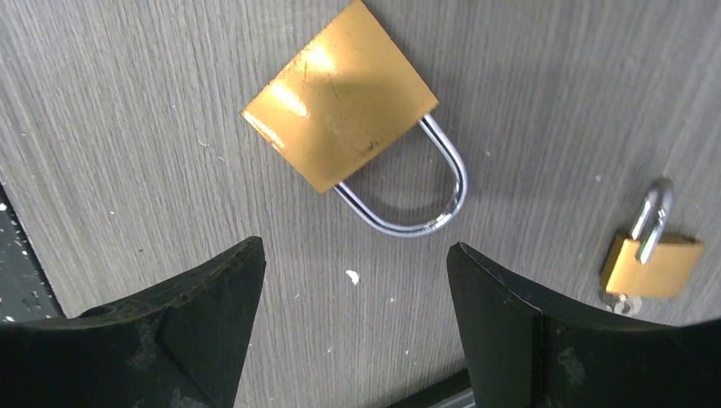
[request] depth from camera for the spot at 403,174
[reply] 176 mm
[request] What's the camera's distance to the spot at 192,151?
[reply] 178 mm
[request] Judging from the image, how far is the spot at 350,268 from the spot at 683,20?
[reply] 178 mm
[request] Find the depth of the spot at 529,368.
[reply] 78 mm
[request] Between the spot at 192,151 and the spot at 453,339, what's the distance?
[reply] 182 mm
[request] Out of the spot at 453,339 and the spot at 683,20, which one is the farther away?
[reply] the spot at 453,339
